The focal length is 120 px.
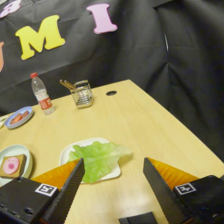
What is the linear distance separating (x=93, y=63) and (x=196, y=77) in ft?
2.305

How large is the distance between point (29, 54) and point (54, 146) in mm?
800

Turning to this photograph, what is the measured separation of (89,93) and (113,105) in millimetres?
143

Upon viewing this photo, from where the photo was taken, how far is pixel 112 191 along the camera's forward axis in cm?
17.2

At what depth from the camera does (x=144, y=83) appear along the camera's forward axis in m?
0.930

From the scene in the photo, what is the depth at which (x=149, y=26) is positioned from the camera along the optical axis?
677 mm

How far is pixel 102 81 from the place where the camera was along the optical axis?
0.893 metres

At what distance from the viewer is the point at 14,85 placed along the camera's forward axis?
0.710 m

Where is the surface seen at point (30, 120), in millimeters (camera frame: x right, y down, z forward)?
(-442, 59, 553)

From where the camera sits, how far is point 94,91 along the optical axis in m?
0.731

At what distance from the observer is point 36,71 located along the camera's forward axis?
2.374ft

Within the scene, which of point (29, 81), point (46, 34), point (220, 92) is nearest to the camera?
point (220, 92)

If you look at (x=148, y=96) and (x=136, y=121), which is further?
(x=148, y=96)

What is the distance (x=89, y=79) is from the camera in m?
0.864

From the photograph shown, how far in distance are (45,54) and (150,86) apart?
2.835 feet

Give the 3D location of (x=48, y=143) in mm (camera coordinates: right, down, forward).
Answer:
(-206, 121, 352)

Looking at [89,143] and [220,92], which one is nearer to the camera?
[89,143]
